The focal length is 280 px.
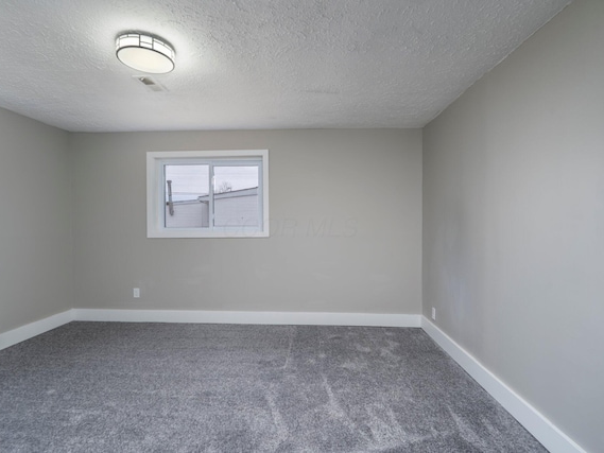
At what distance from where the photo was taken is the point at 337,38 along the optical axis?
169 centimetres

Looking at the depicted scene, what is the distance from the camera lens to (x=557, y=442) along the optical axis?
1.55 m

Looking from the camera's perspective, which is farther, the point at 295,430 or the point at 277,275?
the point at 277,275

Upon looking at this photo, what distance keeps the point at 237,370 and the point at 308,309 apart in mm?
1258

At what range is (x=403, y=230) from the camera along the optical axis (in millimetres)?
3397

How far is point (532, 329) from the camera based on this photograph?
1.73m

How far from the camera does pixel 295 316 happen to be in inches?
134

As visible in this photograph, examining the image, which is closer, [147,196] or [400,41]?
[400,41]

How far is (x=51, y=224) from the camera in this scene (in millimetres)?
3185

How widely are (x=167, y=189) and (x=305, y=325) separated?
2462mm

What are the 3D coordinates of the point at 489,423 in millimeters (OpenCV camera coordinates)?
(1162, 1228, 1793)

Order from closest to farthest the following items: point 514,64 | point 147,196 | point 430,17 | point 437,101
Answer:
point 430,17 < point 514,64 < point 437,101 < point 147,196

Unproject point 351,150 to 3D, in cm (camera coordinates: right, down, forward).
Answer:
(59, -92, 340)

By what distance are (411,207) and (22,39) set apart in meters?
3.59

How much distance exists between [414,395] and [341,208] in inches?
78.8

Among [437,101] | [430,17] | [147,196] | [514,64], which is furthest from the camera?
[147,196]

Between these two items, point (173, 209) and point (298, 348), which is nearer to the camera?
point (298, 348)

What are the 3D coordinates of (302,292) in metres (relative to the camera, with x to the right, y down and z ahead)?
(-0.01, 0.81, 3.41)

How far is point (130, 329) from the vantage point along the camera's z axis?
317 centimetres

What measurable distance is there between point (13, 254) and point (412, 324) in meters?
4.41

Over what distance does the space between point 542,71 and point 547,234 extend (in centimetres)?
92

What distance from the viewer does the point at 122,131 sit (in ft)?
11.1

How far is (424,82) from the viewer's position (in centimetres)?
225
